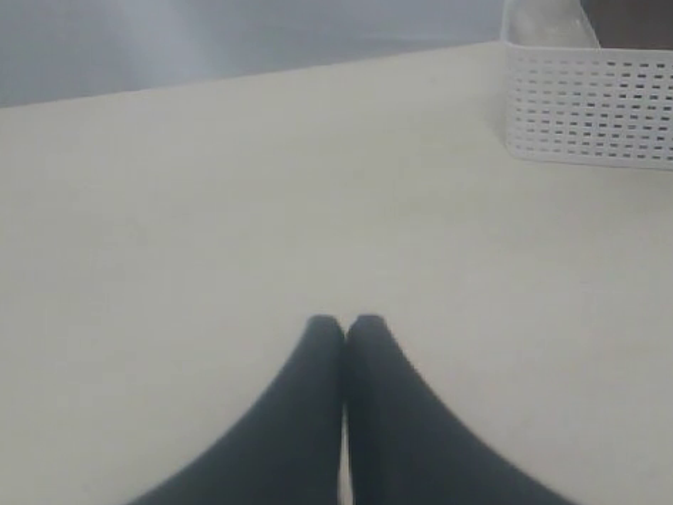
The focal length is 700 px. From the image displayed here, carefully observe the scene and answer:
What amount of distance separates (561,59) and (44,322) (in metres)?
0.359

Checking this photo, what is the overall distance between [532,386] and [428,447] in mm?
288

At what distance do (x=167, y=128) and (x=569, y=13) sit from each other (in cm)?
34.6

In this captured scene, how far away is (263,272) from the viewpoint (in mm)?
432

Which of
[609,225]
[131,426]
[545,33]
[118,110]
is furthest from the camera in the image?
[118,110]

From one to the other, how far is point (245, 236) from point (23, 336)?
0.141 meters

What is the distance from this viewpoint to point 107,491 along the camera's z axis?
0.326m

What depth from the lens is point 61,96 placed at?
80.6 cm

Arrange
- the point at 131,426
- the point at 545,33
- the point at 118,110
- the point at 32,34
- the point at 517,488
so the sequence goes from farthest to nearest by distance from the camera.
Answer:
the point at 32,34, the point at 118,110, the point at 545,33, the point at 131,426, the point at 517,488

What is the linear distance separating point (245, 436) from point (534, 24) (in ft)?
1.751

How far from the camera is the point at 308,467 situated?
7.4 cm

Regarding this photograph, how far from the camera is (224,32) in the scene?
31.14 inches

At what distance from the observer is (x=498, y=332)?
37.8 centimetres

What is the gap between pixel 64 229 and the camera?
49.3cm

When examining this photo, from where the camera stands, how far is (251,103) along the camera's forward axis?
2.045 feet

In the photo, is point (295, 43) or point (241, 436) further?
point (295, 43)

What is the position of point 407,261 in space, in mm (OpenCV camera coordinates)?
(44, 5, 429)

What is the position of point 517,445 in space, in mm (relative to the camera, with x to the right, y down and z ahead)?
(81, 86, 323)

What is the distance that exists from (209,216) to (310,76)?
0.773 ft

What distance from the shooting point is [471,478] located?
0.227 feet

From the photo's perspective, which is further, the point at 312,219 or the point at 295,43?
the point at 295,43

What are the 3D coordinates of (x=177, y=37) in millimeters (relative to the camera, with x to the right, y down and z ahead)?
(-181, -244, 783)

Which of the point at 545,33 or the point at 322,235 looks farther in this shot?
the point at 545,33
